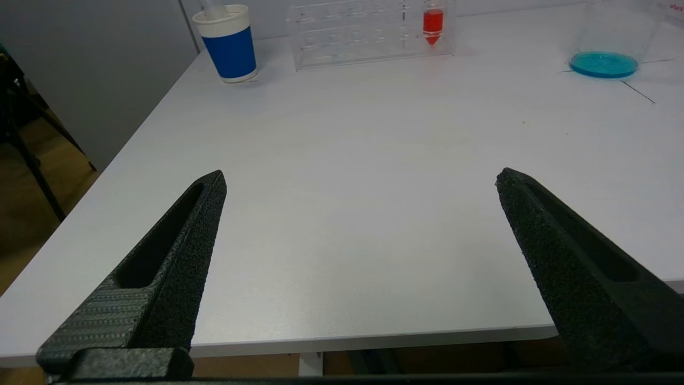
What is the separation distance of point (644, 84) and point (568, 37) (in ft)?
0.501

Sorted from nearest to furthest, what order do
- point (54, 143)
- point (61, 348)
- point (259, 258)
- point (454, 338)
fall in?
point (61, 348) → point (454, 338) → point (259, 258) → point (54, 143)

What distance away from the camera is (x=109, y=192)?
351mm

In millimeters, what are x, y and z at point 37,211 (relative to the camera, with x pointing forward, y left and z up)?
(1706, 1504, -108)

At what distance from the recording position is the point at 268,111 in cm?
43.3

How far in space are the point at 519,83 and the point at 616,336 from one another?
40.9cm

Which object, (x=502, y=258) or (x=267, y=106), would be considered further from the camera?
(x=267, y=106)

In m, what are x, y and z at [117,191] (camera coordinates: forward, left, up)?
(0.353, 0.227, -0.001)

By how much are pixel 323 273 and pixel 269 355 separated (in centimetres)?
6.5

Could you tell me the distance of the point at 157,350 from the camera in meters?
0.063

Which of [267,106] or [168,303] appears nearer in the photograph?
[168,303]

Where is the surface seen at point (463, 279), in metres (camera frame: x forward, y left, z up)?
(0.232, -0.084, -0.061)

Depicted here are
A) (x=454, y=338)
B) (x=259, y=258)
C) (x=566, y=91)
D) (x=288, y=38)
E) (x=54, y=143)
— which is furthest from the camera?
(x=54, y=143)

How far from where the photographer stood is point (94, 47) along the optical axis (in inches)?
28.89

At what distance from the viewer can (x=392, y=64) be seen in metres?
0.486

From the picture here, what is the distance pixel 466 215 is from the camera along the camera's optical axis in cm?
27.2

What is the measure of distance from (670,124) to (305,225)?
0.351m

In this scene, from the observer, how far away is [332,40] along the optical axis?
1.741 ft

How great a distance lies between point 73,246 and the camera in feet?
0.987

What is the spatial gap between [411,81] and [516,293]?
30.4 cm

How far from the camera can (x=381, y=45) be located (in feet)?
1.684

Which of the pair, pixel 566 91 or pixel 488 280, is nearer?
pixel 488 280

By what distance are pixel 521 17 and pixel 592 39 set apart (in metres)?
0.212
